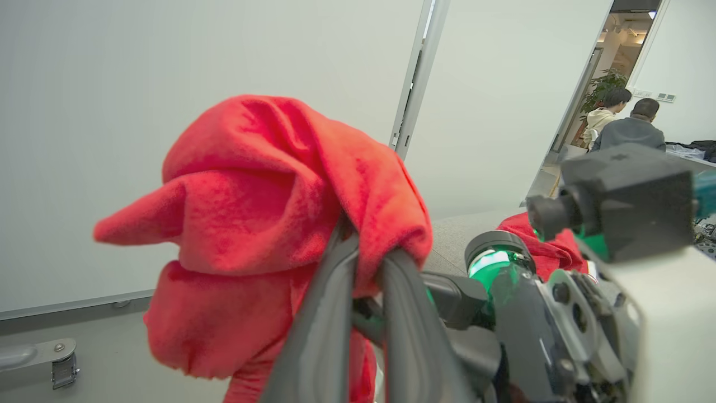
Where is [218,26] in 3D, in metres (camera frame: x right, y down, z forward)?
(-0.248, -0.292, 0.470)

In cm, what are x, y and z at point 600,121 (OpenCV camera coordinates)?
(254.4, -74.3, 280.0)

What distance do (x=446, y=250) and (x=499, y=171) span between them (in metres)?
0.799

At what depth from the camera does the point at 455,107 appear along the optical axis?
88.6 centimetres

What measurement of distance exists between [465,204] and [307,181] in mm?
1177

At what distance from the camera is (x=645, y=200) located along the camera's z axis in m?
0.077

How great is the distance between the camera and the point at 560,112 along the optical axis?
4.169 feet

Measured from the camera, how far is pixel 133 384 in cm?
49.0

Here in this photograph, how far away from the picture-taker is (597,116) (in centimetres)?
282.8

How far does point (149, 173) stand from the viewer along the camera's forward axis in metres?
0.512

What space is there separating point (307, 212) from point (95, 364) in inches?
28.90

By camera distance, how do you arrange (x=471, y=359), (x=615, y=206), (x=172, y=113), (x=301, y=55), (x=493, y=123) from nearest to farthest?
(x=615, y=206)
(x=471, y=359)
(x=172, y=113)
(x=301, y=55)
(x=493, y=123)

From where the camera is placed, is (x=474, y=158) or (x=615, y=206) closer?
(x=615, y=206)

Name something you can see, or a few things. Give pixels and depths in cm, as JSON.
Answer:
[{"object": "clothing", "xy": [268, 196], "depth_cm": 9.4}]

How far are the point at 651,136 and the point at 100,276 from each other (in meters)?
3.424

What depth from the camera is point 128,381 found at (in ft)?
1.618

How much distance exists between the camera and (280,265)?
0.298ft

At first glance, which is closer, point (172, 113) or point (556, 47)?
point (172, 113)
